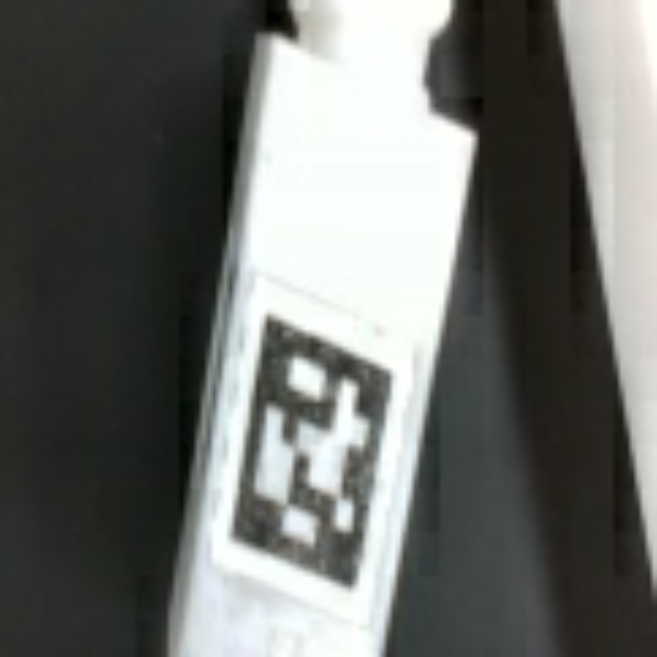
what depth is the white leg seen at (323, 447) at
No need to be exact. Answer: It's about 5 inches away.
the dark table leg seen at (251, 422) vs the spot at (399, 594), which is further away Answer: I can't see the dark table leg here.
